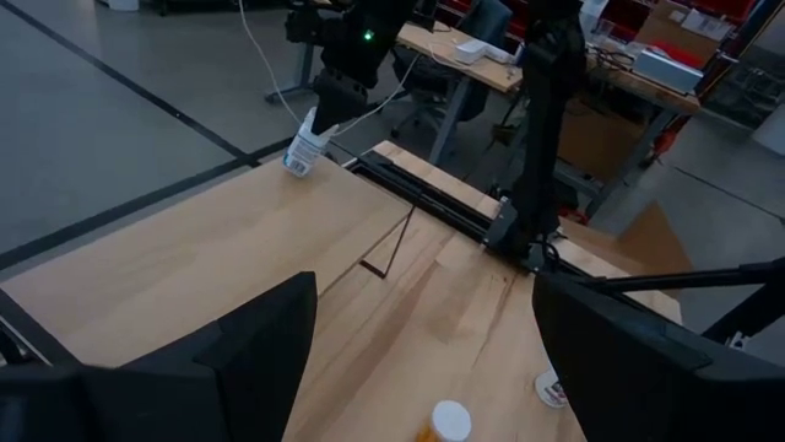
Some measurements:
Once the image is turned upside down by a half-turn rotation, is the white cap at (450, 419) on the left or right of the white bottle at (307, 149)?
Left
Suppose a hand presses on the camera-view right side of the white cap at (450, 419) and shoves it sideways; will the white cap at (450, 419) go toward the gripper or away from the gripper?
Toward the gripper
